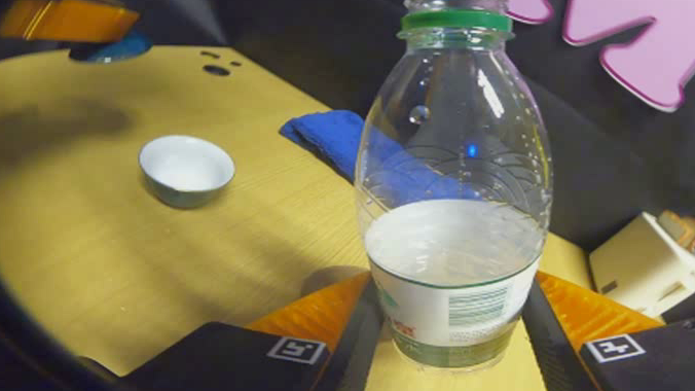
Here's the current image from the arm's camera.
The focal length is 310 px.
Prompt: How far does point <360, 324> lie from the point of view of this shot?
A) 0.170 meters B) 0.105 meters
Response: B

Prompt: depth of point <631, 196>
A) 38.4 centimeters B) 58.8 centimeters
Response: A

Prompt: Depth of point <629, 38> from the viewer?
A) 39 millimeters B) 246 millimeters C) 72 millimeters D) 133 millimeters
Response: B

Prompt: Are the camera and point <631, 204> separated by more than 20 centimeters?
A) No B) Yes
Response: B

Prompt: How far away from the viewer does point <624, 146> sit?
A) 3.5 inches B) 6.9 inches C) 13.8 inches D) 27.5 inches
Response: C

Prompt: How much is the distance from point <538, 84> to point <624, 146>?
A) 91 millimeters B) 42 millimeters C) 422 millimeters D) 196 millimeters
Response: D

